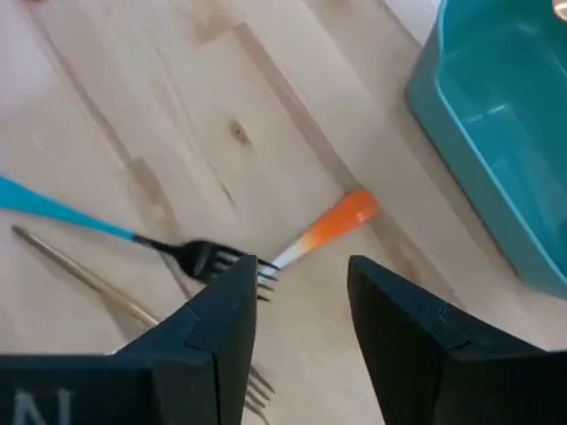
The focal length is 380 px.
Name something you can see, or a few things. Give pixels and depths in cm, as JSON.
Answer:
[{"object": "teal fork", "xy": [92, 223], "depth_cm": 23.6}, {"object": "orange fork", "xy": [315, 240], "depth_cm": 24.7}]

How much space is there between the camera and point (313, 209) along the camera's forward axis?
252 millimetres

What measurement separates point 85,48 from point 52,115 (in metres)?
0.051

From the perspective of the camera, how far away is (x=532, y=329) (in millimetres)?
252

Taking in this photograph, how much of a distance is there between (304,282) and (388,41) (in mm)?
181

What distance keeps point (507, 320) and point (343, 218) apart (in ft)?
0.411

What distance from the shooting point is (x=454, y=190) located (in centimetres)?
26.2

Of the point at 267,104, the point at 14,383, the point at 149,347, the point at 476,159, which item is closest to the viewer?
the point at 14,383

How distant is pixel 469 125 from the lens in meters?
0.268

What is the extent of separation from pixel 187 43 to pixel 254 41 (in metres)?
0.046

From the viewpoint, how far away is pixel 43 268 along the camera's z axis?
0.761 ft

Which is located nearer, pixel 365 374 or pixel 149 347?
pixel 149 347

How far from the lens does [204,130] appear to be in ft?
0.833

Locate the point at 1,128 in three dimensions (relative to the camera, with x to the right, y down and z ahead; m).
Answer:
(-0.183, -0.055, 0.243)

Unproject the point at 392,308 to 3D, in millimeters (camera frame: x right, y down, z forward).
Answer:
(23, 20, 80)

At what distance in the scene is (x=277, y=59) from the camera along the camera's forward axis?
0.266 metres

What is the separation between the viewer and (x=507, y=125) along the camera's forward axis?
0.270m

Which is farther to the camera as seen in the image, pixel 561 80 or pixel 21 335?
pixel 561 80
